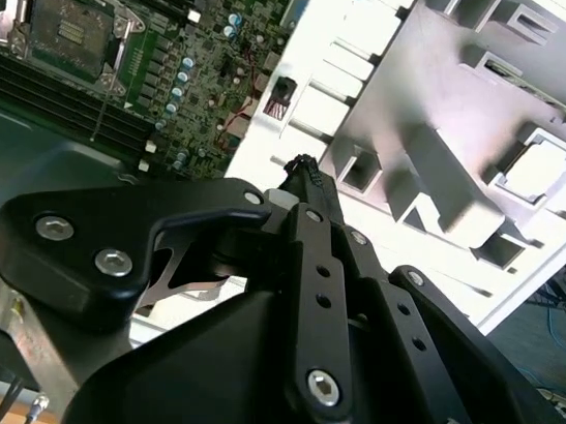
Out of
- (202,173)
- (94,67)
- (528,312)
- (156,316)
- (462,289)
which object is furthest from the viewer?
(528,312)

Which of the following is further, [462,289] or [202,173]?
[462,289]

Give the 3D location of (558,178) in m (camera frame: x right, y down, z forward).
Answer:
(0.260, -0.032, 0.385)

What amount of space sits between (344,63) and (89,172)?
0.23 metres

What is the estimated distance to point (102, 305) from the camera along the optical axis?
0.07 meters

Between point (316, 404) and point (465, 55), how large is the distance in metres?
0.34

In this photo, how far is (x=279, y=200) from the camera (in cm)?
13.4

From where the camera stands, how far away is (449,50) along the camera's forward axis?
330 millimetres

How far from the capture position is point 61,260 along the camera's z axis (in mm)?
70

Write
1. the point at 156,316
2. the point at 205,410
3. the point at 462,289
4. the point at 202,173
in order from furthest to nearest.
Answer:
the point at 462,289
the point at 202,173
the point at 156,316
the point at 205,410

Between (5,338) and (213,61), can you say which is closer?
(5,338)

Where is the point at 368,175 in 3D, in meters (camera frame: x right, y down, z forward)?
(0.074, -0.032, 0.356)

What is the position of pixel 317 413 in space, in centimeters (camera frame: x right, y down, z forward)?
(0.5, 3.0, 6.0)

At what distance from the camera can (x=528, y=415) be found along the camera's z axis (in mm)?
83

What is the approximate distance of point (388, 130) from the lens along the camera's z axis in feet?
1.21

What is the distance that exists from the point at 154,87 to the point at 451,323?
305mm

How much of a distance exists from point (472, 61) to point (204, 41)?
21.0 cm

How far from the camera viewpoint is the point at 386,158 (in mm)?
382

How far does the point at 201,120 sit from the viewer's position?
0.35 m

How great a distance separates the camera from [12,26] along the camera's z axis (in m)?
0.31

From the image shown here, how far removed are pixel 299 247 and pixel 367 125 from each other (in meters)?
0.29

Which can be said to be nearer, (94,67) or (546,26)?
(546,26)

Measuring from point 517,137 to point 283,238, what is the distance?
33.5 centimetres
